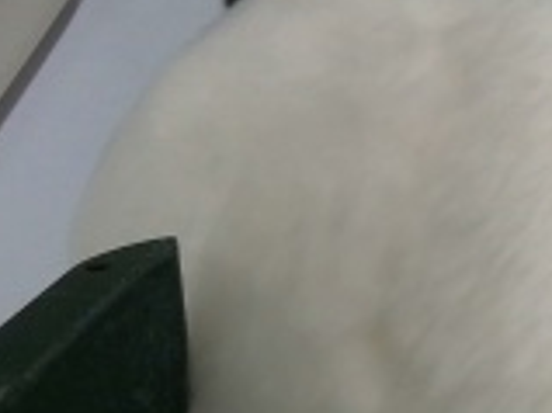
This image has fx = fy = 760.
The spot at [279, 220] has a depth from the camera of 10.7 centimetres.
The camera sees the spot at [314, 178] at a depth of 10.7 centimetres.
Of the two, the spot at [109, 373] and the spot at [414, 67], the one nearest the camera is the spot at [109, 373].
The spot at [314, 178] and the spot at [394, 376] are 3.0 centimetres apart.
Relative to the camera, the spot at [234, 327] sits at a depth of 10.5 centimetres.
